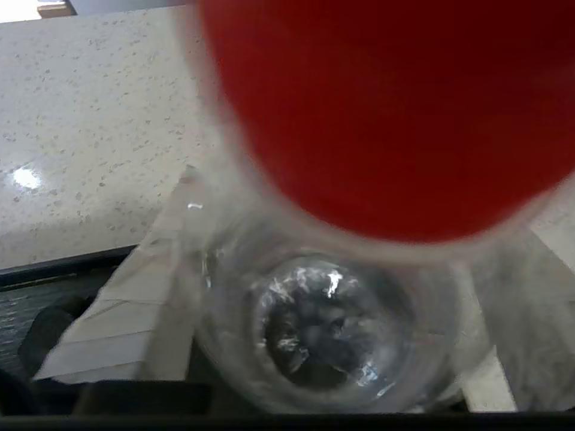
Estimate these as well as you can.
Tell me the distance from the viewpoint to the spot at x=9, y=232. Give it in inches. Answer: Somewhere near 8.7 inches.
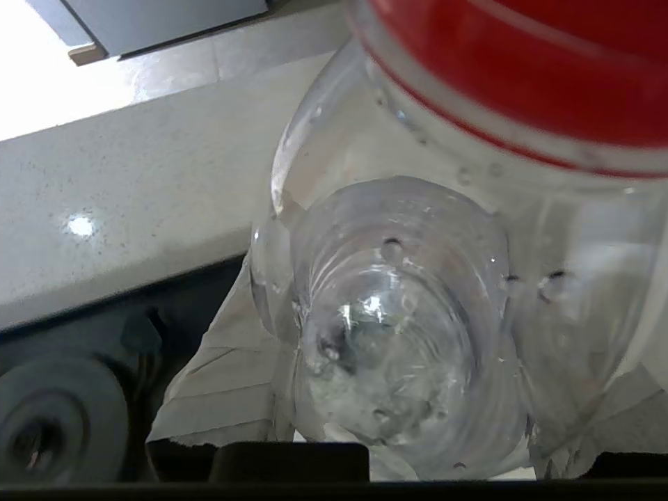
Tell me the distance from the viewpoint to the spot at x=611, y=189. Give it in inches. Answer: Somewhere near 13.7 inches.
